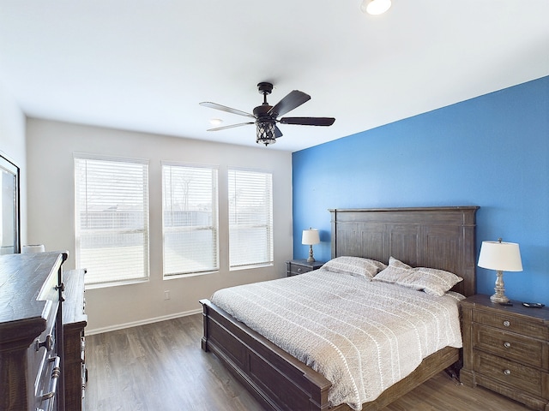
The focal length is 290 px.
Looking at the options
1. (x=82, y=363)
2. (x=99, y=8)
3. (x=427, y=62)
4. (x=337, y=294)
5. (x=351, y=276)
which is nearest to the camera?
(x=99, y=8)

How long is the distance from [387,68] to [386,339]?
6.74ft

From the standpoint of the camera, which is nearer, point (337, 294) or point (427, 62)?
point (427, 62)

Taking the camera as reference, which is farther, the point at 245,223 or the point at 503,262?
the point at 245,223

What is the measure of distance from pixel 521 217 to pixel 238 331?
9.10ft

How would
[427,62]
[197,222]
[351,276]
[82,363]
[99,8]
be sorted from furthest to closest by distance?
[197,222], [351,276], [427,62], [82,363], [99,8]

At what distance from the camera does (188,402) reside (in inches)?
93.2

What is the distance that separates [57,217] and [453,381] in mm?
4557

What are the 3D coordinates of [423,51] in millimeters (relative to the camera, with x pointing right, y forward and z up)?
(1059, 2080, 1096)

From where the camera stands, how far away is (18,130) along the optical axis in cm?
296

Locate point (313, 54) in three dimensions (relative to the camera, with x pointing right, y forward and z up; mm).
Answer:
(280, 2100, 1087)

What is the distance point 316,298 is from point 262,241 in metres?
2.48

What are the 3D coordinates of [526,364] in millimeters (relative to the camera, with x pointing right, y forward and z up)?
(1971, 2289, -1246)

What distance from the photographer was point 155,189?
414cm

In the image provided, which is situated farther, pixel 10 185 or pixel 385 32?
pixel 10 185

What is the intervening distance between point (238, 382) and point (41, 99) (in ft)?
10.7

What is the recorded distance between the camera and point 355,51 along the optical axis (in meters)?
2.07

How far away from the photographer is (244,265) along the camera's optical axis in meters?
4.98

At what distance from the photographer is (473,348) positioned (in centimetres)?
258

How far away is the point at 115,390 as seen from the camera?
2531 millimetres

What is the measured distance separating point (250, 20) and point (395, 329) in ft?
7.57

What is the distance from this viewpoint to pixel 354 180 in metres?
4.36

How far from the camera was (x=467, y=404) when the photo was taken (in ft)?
7.59
